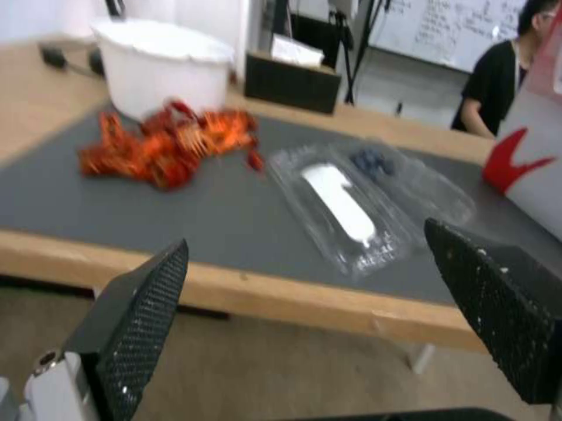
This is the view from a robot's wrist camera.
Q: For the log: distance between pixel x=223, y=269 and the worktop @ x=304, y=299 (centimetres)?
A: 7.6 cm
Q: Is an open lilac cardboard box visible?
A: No
